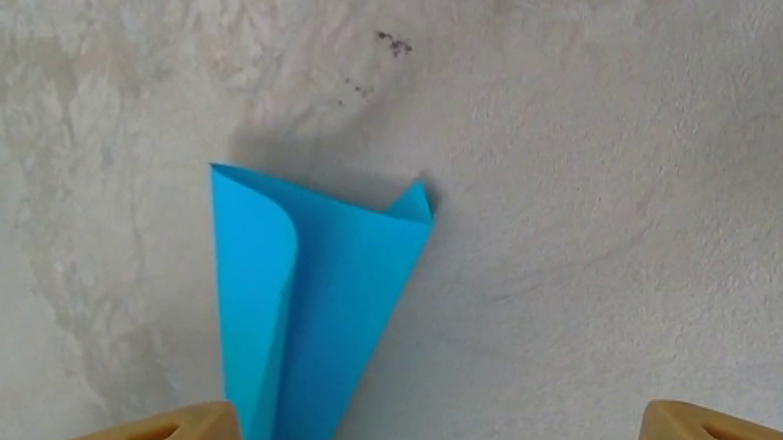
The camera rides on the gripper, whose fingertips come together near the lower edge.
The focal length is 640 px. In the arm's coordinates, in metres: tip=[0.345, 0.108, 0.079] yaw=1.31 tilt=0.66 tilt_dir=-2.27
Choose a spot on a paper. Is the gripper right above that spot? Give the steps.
Paper: pixel (314, 268)
Going straight down, the gripper lands at: (609, 299)
Gap right in the image ≈ -0.089 m
Gap up in the image ≈ -0.007 m, ignoring height (the point only appears above the landing spot because of the viewpoint)
Image right, in the arm's axes = (cos(yaw), sin(yaw)) = (cos(1.31), sin(1.31)) = (0.258, 0.966)
Image up, in the arm's axes = (-sin(yaw), cos(yaw)) = (-0.966, 0.258)
Move = gap right * image right + gap up * image up = -0.089 * (0.258, 0.966) + (-0.007) * (-0.966, 0.258) = (-0.016, -0.088) m
New position = tip + move = (0.345, 0.108) + (-0.016, -0.088) = (0.329, 0.020) m
Distance to move = sqrt((-0.016)^2 + (-0.088)^2) = 0.089 m
Lined up (within 0.02 m)? 0.089 >= 0.02, so no
